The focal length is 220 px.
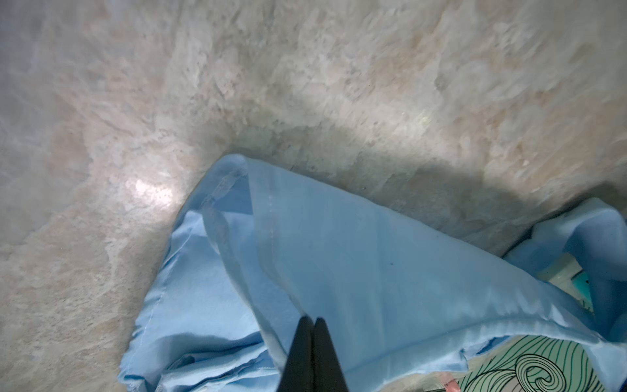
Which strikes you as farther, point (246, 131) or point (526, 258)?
point (526, 258)

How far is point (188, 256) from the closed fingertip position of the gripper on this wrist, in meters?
0.095

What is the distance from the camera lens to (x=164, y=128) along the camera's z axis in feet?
0.342

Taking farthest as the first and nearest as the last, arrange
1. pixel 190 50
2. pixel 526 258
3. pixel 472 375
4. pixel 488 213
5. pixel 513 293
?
pixel 472 375 > pixel 526 258 > pixel 488 213 > pixel 513 293 > pixel 190 50

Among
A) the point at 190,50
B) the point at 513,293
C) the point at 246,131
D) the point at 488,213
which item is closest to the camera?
the point at 190,50

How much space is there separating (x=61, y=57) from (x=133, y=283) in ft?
0.402

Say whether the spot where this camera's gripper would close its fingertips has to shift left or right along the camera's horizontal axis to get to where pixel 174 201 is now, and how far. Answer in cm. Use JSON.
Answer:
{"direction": "left", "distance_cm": 7.6}

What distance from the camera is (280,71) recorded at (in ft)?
0.346

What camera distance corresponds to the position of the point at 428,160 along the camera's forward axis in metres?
0.164

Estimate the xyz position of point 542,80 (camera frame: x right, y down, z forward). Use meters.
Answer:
(0.165, -0.079, 0.155)

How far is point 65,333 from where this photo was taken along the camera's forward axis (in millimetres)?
152

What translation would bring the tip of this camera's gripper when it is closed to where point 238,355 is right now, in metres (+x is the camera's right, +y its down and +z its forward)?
(-0.065, 0.084, 0.111)

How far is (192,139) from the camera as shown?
0.110 m

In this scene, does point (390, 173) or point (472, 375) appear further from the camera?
point (472, 375)

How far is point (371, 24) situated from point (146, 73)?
0.104 m

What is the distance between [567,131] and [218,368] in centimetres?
36.6

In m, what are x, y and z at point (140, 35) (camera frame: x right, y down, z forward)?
(-0.066, -0.060, 0.085)

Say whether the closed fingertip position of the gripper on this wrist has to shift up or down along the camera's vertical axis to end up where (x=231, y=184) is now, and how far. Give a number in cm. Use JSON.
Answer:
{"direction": "up", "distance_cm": 6.0}

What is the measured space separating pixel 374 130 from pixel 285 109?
0.058 m

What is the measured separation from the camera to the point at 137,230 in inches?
5.02

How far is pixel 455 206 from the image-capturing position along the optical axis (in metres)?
0.205

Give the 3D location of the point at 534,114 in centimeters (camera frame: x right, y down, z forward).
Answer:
(17.5, -6.3, 17.1)

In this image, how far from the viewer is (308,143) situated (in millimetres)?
129

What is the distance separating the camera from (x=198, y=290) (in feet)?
0.529

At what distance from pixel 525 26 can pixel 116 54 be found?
0.698 ft

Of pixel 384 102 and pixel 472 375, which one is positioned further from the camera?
pixel 472 375

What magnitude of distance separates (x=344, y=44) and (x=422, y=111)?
6.6cm
